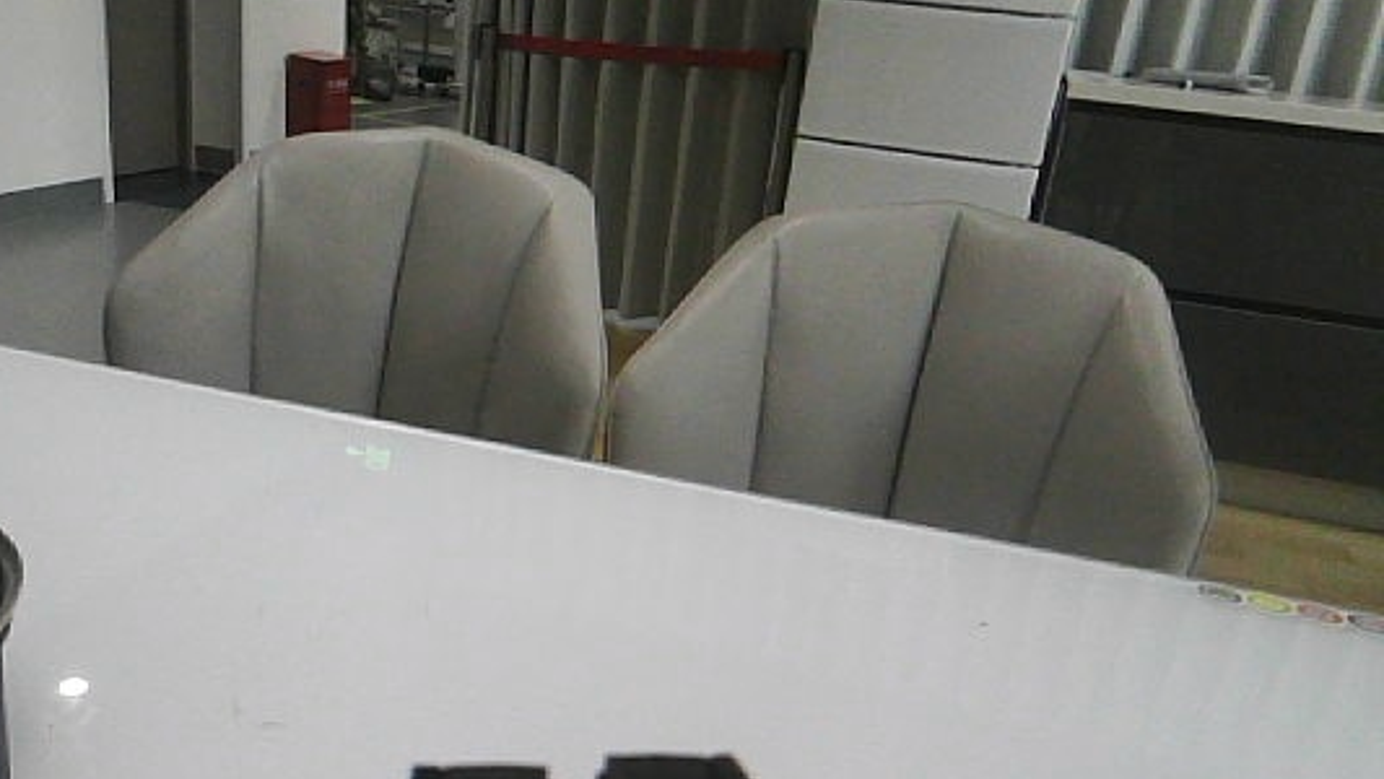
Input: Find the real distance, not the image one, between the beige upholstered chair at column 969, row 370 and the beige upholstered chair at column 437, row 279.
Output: around 479 millimeters
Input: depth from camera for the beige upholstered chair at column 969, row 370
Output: around 1053 millimeters
